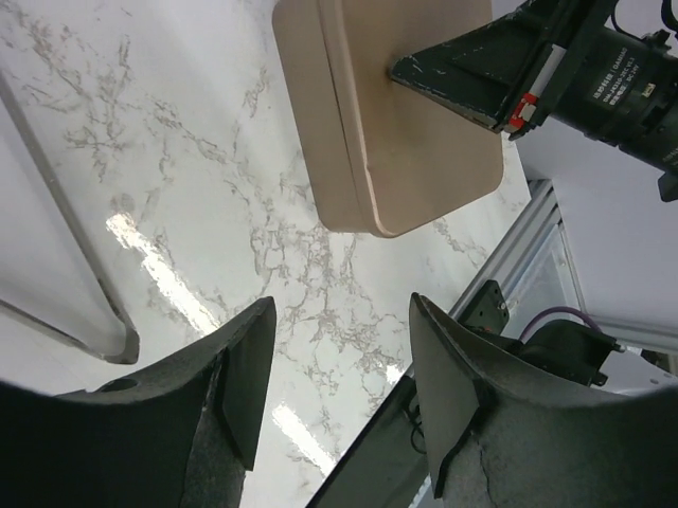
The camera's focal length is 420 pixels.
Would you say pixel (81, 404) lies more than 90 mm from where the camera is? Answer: Nope.
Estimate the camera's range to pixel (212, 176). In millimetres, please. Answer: Estimated at 281 mm.
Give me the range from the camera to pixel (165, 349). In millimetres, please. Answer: Maybe 268 mm.
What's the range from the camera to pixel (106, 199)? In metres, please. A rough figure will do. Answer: Around 0.24 m.
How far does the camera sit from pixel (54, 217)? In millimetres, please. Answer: 224 mm.
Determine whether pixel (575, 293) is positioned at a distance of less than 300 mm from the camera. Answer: Nope.
